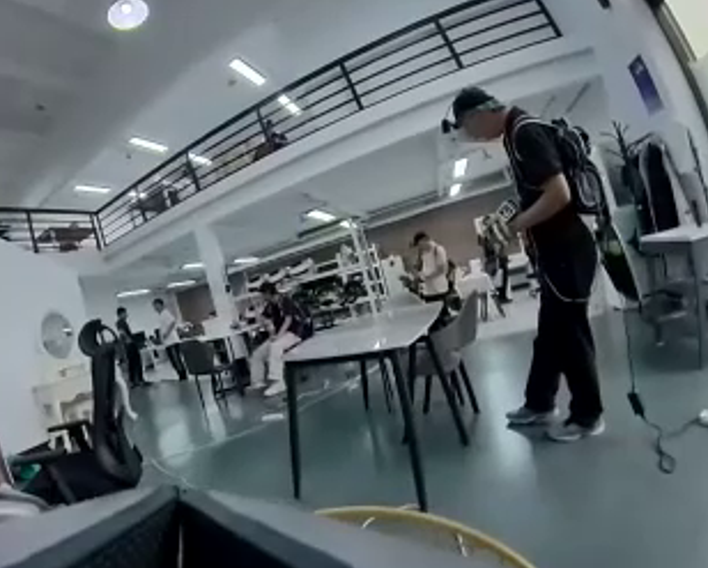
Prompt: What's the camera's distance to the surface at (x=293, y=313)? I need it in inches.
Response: Looks like 151 in.

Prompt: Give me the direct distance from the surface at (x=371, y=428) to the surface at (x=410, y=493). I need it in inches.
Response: 30 in

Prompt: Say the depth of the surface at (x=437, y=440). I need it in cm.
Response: 199 cm from the camera.

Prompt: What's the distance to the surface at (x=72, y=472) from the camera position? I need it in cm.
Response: The surface at (x=72, y=472) sits about 97 cm away.

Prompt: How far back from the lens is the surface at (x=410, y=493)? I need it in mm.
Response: I'd estimate 1512 mm.

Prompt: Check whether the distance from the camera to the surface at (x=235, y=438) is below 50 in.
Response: nope

